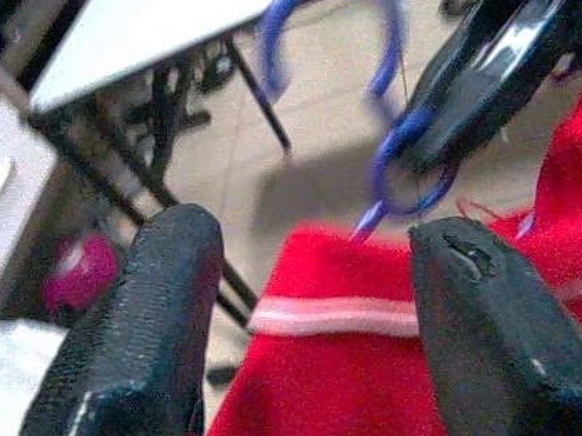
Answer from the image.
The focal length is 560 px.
Q1. Would the point at <476, 229> be farther from the viewpoint than the point at <101, 349>?
(A) No (B) Yes
A1. B

Q2. Would the point at <197, 396> be farther from the viewpoint than the point at <39, 113>?
(A) Yes (B) No
A2. B

Q3. Would the point at <468, 327> be farther from the viewpoint than the point at <101, 75>?
(A) Yes (B) No
A3. B

Q4. Quick one: depth of the point at <29, 330>?
(A) 17.9 inches (B) 9.0 inches (C) 12.7 inches
A4. A

Q5. Distance between the point at <101, 75> and the point at <197, 396> please
(A) 15.8 inches (B) 28.6 inches
A5. B

